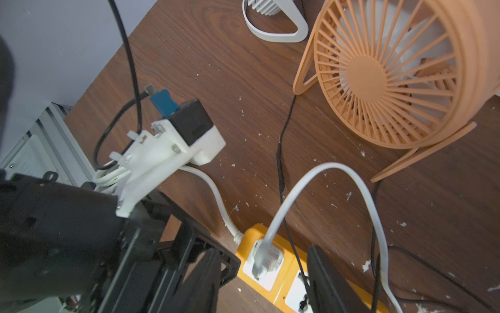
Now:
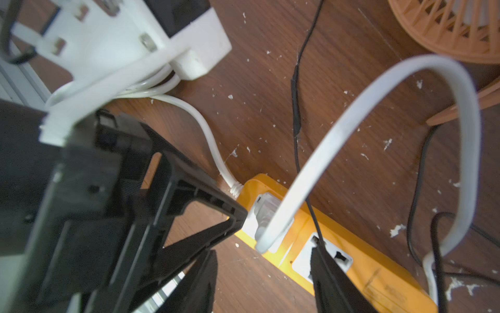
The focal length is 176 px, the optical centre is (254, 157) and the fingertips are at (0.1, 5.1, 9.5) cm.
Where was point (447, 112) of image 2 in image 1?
[382, 172]
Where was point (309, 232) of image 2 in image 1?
[295, 269]
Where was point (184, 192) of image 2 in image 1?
[197, 245]
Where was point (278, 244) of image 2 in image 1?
[273, 283]
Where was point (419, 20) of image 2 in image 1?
[350, 118]
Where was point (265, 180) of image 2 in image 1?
[260, 228]
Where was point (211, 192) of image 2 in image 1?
[214, 245]
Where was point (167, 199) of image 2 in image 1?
[187, 252]
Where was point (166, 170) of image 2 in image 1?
[187, 231]
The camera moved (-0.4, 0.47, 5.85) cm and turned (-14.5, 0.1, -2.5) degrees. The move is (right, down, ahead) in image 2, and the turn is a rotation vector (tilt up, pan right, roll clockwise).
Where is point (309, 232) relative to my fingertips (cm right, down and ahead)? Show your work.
In image 1: (295, 269)
Lens distortion: small, but non-square pixels can throw off triangulation
Depth: about 13.1 cm
Right of the camera: about 4.1 cm
Down from the camera: about 5.2 cm
From the fingertips = (right, down, depth) - fingertips = (4.1, 5.2, 13.1) - (0.1, 5.1, 9.5) = (4.0, 0.1, 3.6) cm
Is that point where the fingertips would close? no
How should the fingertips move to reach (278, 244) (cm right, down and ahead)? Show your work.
In image 1: (273, 283)
Lens distortion: small, but non-square pixels can throw off triangulation
Depth: about 13.5 cm
Right of the camera: about 1.9 cm
Down from the camera: about 6.3 cm
From the fingertips = (right, down, depth) - fingertips = (1.9, 6.3, 13.5) - (0.1, 5.1, 9.5) = (1.8, 1.2, 4.0) cm
Is that point where the fingertips would close? no
